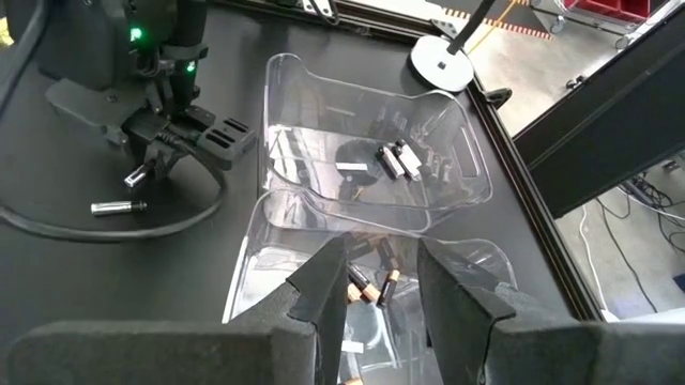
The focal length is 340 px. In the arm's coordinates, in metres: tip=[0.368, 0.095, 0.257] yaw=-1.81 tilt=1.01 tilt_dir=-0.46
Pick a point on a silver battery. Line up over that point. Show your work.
Silver battery: at (391, 160)
Where the gripper would land: (265, 369)
Gap right in the image ≈ 0.131 m
Gap up in the image ≈ 0.260 m
Image right, in the arm's axes = (cos(yaw), sin(yaw)) = (cos(-1.81), sin(-1.81)) = (-0.237, -0.972)
Image up, in the arm's axes = (-sin(yaw), cos(yaw)) = (0.972, -0.237)
Move = gap right · image right + gap up · image up = 0.131 · (-0.237, -0.972) + 0.260 · (0.972, -0.237) = (0.222, -0.189) m
Target = tip + move = (0.368, 0.095) + (0.222, -0.189) = (0.590, -0.094) m
Distance to move = √(0.222² + (-0.189)²) = 0.292 m
Already lined up (within 0.02 m)? 0.292 ≥ 0.02, so no
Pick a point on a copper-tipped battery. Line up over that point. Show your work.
Copper-tipped battery: at (393, 276)
Where the gripper would land: (265, 369)
Gap right in the image ≈ 0.122 m
Gap up in the image ≈ 0.095 m
Image right, in the arm's axes = (cos(yaw), sin(yaw)) = (cos(-1.81), sin(-1.81)) = (-0.237, -0.972)
Image up, in the arm's axes = (-sin(yaw), cos(yaw)) = (0.972, -0.237)
Move = gap right · image right + gap up · image up = 0.122 · (-0.237, -0.972) + 0.095 · (0.972, -0.237) = (0.063, -0.141) m
Target = tip + move = (0.368, 0.095) + (0.063, -0.141) = (0.431, -0.046) m
Distance to move = √(0.063² + (-0.141)²) = 0.154 m
Already lined up (within 0.02 m)? 0.154 ≥ 0.02, so no
